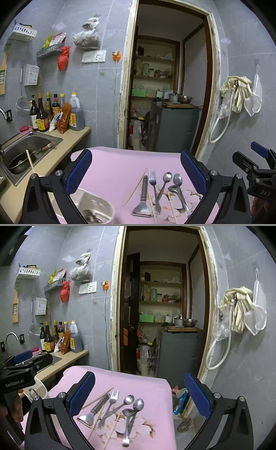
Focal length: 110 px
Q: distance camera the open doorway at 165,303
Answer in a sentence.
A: The z-distance from the camera to the open doorway at 165,303 is 1.884 m.
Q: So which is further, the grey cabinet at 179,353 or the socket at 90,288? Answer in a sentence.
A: In this photo, of the grey cabinet at 179,353 and the socket at 90,288, the more distant one is the grey cabinet.
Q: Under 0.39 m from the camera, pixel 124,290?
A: Nope.
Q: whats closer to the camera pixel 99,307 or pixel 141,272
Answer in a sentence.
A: Weighing pixel 99,307 against pixel 141,272 for camera distance, the nearer is pixel 99,307.
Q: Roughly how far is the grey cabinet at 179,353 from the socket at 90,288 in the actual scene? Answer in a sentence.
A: The grey cabinet at 179,353 and the socket at 90,288 sit about 1.046 m from each other.
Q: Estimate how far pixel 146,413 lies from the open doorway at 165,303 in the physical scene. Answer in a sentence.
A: Going straight from the open doorway at 165,303 to pixel 146,413 covers 1.927 m.
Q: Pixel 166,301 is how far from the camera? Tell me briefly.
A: The camera sees pixel 166,301 at a depth of 1.809 m.
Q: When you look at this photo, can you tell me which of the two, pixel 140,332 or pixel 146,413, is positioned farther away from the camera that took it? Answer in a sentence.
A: Comparing how far pixel 140,332 and pixel 146,413 are from the camera, the farther is pixel 140,332.
